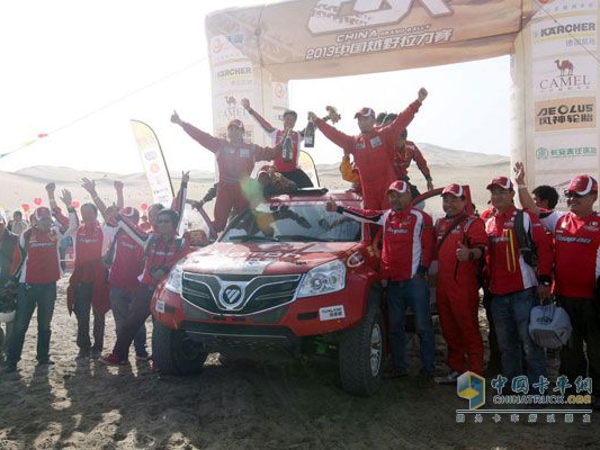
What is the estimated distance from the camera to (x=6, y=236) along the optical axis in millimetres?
6247

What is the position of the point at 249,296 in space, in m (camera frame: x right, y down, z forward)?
(-0.41, 0.58, 4.28)

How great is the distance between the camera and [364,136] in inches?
246

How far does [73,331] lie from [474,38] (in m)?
7.78

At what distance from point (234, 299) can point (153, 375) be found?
1.81 m

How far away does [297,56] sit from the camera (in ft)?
31.2

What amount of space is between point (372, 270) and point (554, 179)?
472cm

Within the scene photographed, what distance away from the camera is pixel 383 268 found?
5.10 m

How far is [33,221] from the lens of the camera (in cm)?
626

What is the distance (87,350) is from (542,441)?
511 centimetres

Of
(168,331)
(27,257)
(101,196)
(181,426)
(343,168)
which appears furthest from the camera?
(101,196)

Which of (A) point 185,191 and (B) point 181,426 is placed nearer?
(B) point 181,426

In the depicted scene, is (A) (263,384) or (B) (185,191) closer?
(A) (263,384)

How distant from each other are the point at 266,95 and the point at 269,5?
63.7 inches

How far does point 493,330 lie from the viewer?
17.6ft

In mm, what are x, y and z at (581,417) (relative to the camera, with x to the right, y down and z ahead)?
(2206, 1514, 4135)

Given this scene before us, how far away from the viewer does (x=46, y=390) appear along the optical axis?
514 cm

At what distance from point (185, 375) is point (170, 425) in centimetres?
106

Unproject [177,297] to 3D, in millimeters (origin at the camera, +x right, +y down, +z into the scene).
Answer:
(-1081, 640, 4611)

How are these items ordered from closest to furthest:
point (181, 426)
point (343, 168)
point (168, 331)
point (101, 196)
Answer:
1. point (181, 426)
2. point (168, 331)
3. point (343, 168)
4. point (101, 196)

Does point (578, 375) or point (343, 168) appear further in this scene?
point (343, 168)

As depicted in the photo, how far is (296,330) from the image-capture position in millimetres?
4144

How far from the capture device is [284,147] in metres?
7.28
